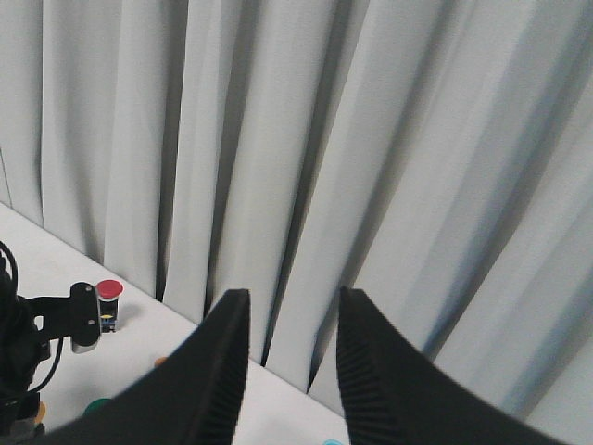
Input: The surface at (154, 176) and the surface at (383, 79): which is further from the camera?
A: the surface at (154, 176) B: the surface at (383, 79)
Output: A
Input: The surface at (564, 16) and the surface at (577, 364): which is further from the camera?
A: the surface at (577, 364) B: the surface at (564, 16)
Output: A
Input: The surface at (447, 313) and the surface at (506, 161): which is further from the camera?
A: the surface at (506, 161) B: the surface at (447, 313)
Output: B
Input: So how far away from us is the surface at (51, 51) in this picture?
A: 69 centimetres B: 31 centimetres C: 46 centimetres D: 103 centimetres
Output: A
